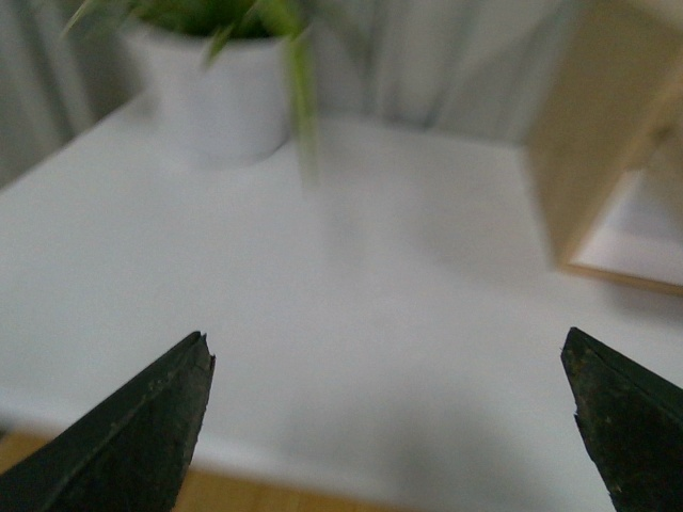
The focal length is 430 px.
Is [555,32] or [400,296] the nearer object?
[400,296]

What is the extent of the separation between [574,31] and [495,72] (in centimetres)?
9.4

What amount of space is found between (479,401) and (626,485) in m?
0.22

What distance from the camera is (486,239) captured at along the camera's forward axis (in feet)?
1.42

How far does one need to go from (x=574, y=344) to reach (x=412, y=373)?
21.6 cm

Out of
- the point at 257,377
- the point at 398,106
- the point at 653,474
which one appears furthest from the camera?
the point at 398,106

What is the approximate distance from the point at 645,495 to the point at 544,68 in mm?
552

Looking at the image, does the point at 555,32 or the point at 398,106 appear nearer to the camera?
the point at 555,32

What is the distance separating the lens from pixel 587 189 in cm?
36.7

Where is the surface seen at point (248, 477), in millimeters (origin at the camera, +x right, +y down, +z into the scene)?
(-53, 121, 239)

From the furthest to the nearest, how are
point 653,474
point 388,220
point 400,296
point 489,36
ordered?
point 489,36
point 388,220
point 400,296
point 653,474

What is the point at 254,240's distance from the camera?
399 millimetres

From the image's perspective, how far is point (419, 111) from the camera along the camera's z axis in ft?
1.93

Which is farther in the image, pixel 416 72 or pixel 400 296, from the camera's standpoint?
pixel 416 72

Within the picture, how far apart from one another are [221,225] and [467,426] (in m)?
0.28

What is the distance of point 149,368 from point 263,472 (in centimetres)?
18.8

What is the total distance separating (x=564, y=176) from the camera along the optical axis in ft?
1.39

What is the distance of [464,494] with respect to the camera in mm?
242

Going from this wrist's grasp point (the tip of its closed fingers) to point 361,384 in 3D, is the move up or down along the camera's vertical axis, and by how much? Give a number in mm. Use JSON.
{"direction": "down", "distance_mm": 65}

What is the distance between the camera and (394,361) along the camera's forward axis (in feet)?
1.01

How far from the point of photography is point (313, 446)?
0.837 ft

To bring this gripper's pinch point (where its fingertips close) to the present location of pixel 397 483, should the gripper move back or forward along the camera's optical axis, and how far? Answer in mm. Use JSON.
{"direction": "forward", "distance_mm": 141}

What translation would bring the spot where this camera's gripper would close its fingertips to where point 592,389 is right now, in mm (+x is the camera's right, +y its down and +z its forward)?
(42, 8, -14)

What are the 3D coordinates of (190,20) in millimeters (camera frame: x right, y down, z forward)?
(-133, -213, 372)

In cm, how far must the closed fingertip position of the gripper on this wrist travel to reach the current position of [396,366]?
21.4

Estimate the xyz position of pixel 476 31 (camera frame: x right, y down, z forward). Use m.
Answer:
(0.159, -0.272, 0.498)

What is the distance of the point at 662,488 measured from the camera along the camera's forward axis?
7.3 cm
